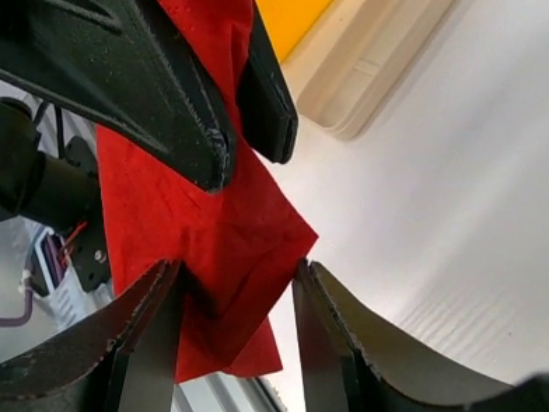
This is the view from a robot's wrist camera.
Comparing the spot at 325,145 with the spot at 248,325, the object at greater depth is the spot at 325,145.
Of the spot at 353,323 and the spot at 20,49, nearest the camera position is the spot at 353,323.
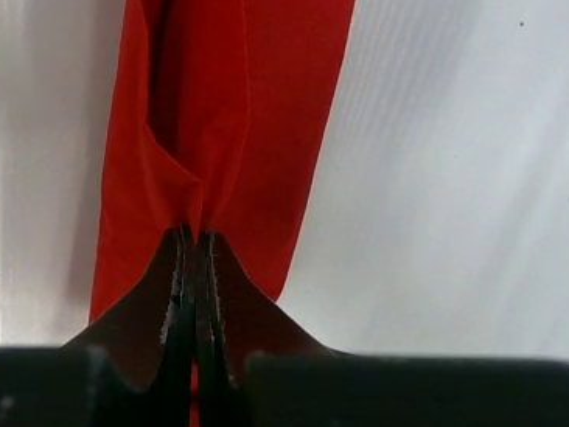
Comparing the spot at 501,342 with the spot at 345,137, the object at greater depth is the spot at 501,342.
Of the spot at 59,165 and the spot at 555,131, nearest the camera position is the spot at 59,165.
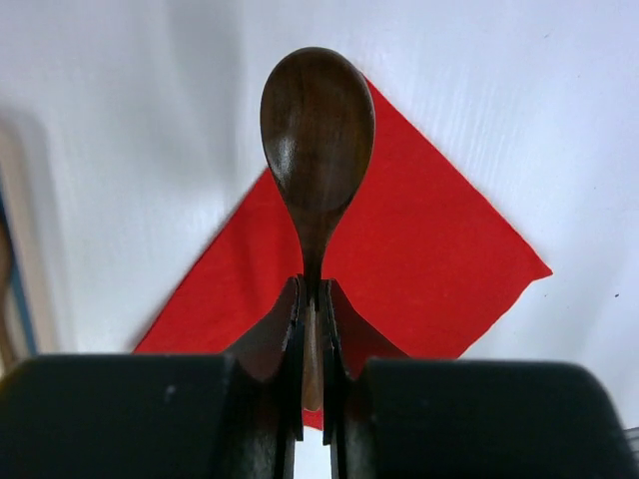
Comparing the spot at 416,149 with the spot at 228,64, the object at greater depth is the spot at 416,149.
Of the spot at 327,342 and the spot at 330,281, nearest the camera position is the spot at 327,342.
